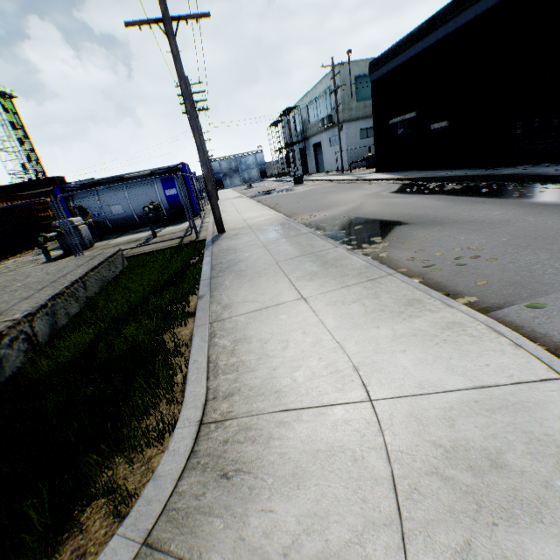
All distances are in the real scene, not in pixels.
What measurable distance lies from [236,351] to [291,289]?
1.54m

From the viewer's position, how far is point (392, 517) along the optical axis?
55.8 inches

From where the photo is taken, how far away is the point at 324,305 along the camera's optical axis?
3.60 metres

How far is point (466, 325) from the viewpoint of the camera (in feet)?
8.87

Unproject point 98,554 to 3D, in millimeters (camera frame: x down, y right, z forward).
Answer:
(1631, -1080, 1665)

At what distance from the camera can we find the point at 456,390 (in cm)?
204

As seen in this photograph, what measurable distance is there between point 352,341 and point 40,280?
6395mm

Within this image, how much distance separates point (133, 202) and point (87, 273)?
1183cm

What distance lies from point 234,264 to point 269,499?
15.6ft

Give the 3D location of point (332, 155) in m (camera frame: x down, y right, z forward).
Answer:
(-15.17, 6.44, 34.06)

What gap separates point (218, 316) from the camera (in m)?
3.87

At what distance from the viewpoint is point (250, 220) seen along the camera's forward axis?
11.4 metres

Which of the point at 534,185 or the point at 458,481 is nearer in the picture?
the point at 458,481

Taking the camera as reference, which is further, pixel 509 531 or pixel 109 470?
pixel 109 470

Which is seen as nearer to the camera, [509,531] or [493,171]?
[509,531]

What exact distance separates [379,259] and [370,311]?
2305 millimetres

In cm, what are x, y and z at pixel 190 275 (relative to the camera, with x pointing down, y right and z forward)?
(-10, -195, 610)

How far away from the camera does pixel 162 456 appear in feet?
7.22

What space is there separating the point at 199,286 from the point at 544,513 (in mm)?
5219

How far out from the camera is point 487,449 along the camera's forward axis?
163cm

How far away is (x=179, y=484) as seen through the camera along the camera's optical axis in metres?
1.78

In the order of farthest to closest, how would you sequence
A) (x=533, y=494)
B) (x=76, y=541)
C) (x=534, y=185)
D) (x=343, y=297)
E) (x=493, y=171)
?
(x=493, y=171)
(x=534, y=185)
(x=343, y=297)
(x=76, y=541)
(x=533, y=494)

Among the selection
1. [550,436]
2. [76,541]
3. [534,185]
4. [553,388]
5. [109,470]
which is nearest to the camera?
[550,436]
